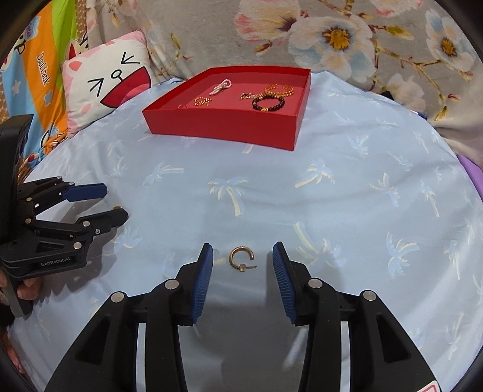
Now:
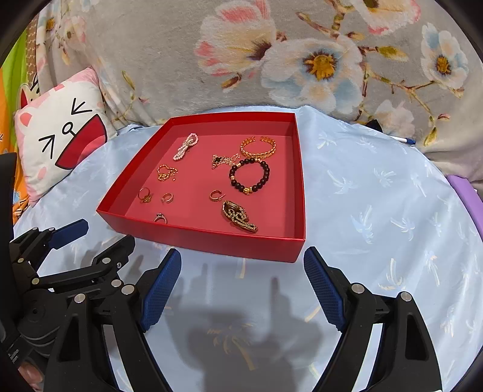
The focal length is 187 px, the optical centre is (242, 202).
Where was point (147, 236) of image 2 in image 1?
[178, 132]
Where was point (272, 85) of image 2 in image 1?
[297, 52]
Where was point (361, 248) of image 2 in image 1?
[354, 157]
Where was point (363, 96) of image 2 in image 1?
[376, 68]
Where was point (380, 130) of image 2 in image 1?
[392, 99]
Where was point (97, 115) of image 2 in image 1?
[143, 67]
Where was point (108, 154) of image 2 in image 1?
[151, 95]
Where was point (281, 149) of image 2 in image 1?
[298, 93]
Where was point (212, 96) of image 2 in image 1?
[247, 58]
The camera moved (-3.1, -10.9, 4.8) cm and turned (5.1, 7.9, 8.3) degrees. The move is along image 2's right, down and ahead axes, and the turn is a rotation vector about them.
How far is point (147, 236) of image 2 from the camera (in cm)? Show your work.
Same point in image 1: (178, 132)
Lens distortion: too large to triangulate
Depth by eye ~ 19.6 cm
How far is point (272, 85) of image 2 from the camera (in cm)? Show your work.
Same point in image 1: (297, 52)
Lens distortion: too large to triangulate
Depth by eye ~ 34.4 cm
